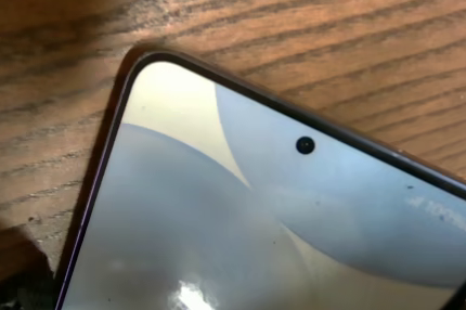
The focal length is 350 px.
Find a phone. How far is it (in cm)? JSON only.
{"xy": [280, 242], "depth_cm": 7.9}
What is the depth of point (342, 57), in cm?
9.3
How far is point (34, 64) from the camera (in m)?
0.068
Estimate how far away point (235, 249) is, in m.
0.084
